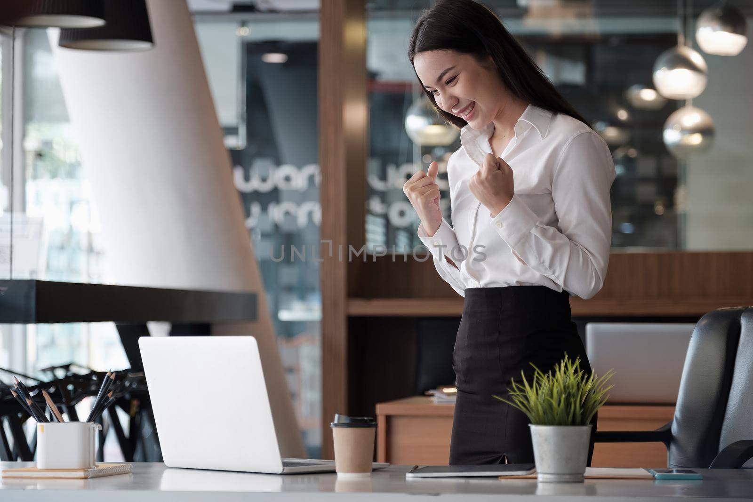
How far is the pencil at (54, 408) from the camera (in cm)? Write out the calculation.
Edges: (42, 389), (61, 422)
True span parallel to the image plane ≈ 7.1 cm
Span in the image = sqrt((61 - 42)^2 + (422 - 389)^2) = 38 px
Focal length ≈ 2050 px
Distance from the camera = focal length * true span / span in the image = 2050 * 7.1 / 38 = 383.0 cm
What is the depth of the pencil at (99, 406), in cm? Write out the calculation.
Edges: (113, 395), (86, 421)
True span parallel to the image plane ≈ 7.1 cm
Span in the image = sqrt((113 - 86)^2 + (421 - 395)^2) = 37 px
Distance from the camera = focal length * true span / span in the image = 2050 * 7.1 / 37 = 393.4 cm
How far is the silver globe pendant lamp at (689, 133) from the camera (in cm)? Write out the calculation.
Edges: (687, 102), (687, 157)
True span parallel to the image plane ≈ 27.3 cm
Span in the image = 157 - 102 = 55 px
Distance from the camera = focal length * true span / span in the image = 2050 * 27.3 / 55 = 1017.5 cm
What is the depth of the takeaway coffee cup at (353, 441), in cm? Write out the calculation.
Edges: (353, 417), (353, 476)
True span parallel to the image plane ≈ 10.7 cm
Span in the image = 476 - 417 = 59 px
Distance from the camera = focal length * true span / span in the image = 2050 * 10.7 / 59 = 371.8 cm
